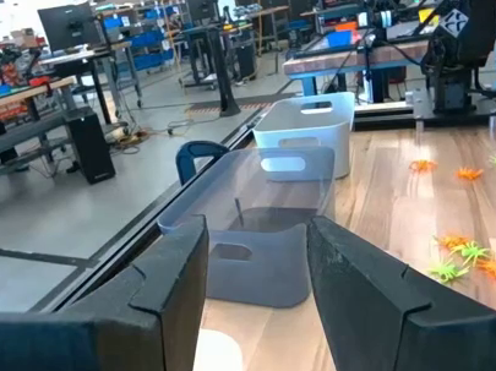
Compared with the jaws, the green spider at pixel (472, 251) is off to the right.
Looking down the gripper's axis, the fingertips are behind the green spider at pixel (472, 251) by 22 cm.
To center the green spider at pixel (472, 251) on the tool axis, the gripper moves 22 cm right and 14 cm down.
